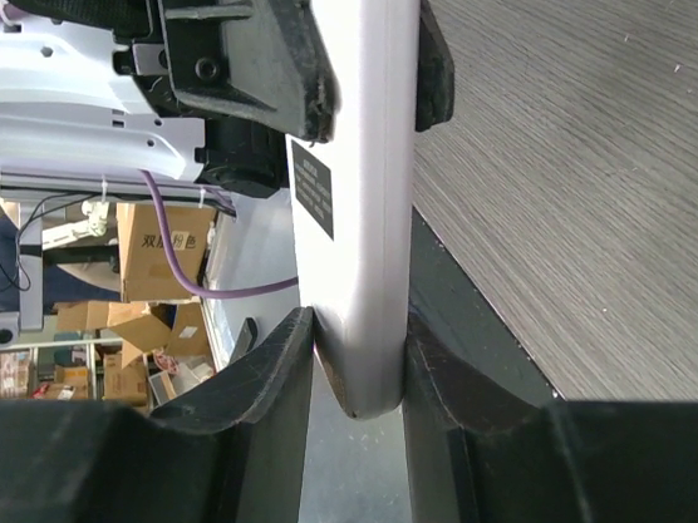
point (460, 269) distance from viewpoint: 0.36 m
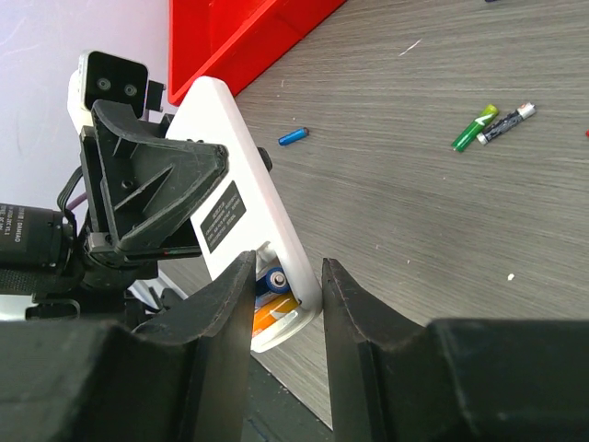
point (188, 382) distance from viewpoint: 0.05 m
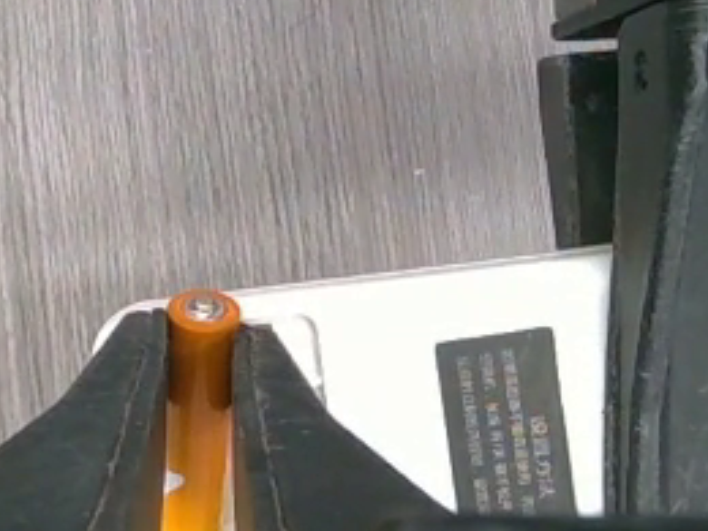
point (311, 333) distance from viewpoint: 0.15 m
